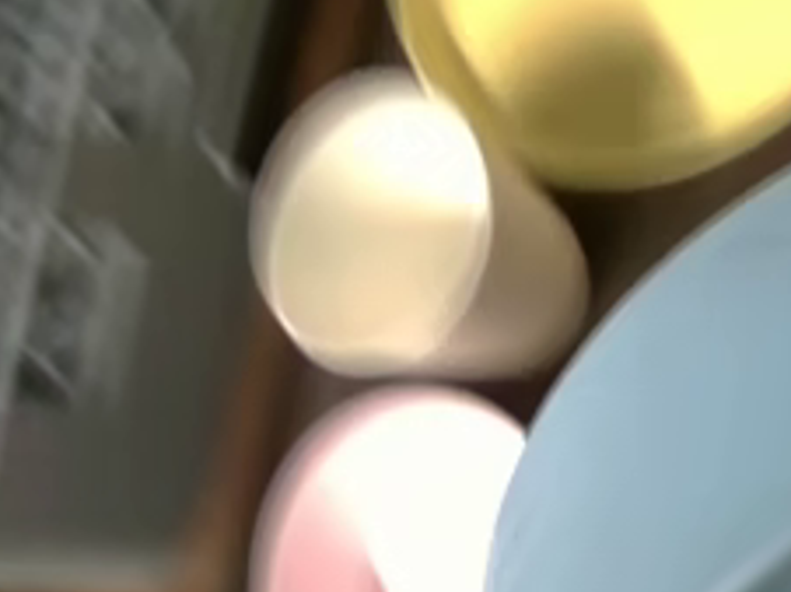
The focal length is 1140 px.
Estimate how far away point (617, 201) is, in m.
0.364
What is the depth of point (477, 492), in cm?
37.3
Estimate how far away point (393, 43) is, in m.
0.415
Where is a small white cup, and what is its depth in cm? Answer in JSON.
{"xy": [421, 281], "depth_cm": 35.2}
